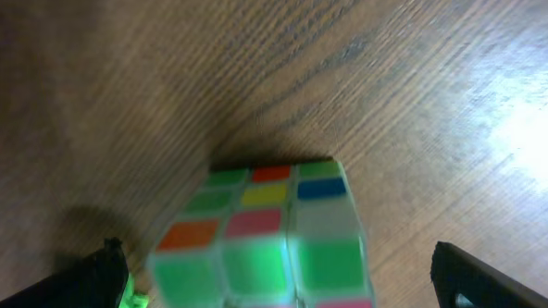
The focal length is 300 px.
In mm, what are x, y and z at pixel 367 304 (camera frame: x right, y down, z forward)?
(24, 39, 78)

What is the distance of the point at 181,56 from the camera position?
11.7cm

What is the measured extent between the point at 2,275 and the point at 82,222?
59mm

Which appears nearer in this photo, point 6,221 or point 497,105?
point 497,105

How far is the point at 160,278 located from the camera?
0.080m

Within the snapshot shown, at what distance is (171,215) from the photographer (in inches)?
5.42

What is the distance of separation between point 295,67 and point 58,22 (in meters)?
0.095

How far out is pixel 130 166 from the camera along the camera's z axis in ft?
0.433

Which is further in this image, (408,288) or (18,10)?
(408,288)

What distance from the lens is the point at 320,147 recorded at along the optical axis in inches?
4.92

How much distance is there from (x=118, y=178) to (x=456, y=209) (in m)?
0.150

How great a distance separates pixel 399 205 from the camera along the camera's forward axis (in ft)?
0.429

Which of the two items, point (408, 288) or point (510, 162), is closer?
point (510, 162)

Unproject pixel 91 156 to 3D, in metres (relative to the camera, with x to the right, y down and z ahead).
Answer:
(-0.081, 0.001, 0.132)

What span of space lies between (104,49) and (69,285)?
89mm

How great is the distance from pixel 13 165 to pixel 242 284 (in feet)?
0.417

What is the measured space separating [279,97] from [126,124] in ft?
0.216

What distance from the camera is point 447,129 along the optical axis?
12.0 cm

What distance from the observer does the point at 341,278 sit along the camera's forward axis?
7.6cm

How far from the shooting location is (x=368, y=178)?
5.03 inches

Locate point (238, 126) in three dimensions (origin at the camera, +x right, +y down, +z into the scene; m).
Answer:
(-0.015, -0.011, 0.124)
